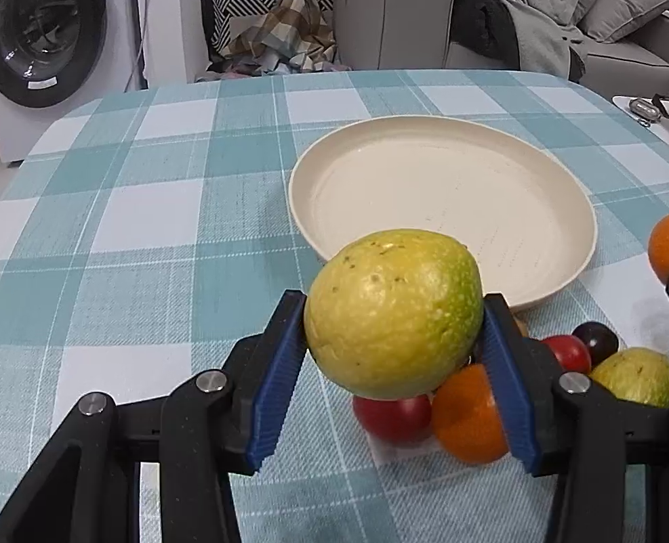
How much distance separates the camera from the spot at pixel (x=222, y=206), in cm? 26.3 cm
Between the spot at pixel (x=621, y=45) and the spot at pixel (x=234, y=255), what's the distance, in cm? 165.1 cm
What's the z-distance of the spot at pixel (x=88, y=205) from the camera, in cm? 25.7 cm
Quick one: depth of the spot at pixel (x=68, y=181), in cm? 27.6 cm
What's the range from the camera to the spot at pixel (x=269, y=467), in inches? 6.1 in
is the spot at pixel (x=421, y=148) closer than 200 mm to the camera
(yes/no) No
